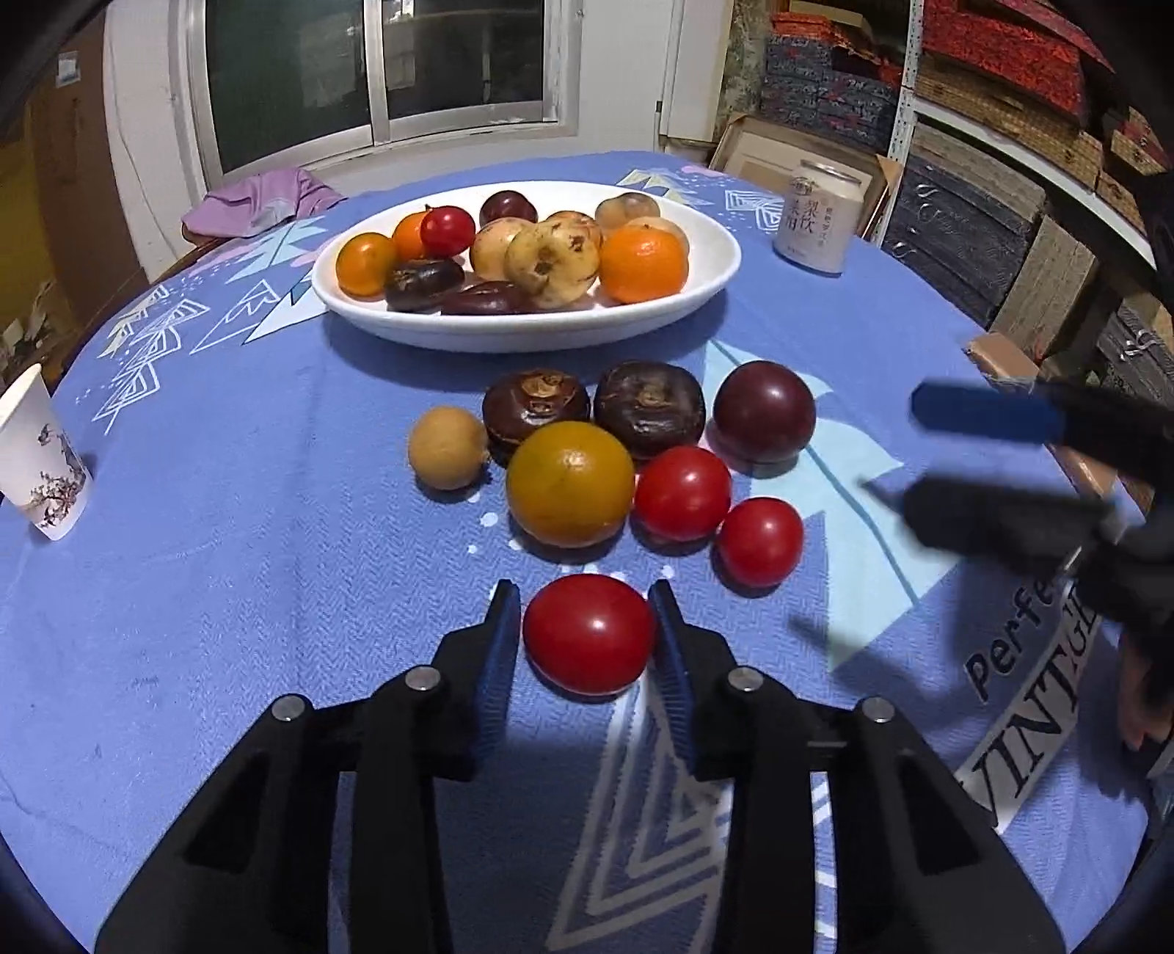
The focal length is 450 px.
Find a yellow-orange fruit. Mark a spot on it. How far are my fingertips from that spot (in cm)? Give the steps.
Where the fingertips would meet: at (579, 601), depth ≈ 13.1 cm
Yellow-orange fruit: at (569, 483), depth ≈ 11.9 cm
Forward = object depth - fingertip depth = 11.9 - 13.1 = -1.2 cm
Right of the fingertips ≈ -0.2 cm
Down from the fingertips ≈ -3.5 cm
Distance = √(forward² + right² + down²) = √((-1.2)² + (-0.2)² + (-3.5)²) = 3.7 cm
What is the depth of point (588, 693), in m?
0.100
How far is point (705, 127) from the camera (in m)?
1.153
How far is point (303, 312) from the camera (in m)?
0.240
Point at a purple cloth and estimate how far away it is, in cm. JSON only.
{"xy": [257, 202], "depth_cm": 65.6}
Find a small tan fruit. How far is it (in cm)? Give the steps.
Pixel: (448, 448)
Edges: (443, 406), (453, 492)
Span in the image = √((453 - 443)² + (492 - 406)²) = 87 px
True span ≈ 2.9 cm
Distance from the camera = focal length · true span / span in the image = 450 · 2.9 / 87 = 15.0 cm
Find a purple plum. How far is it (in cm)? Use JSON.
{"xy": [764, 412], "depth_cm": 14.6}
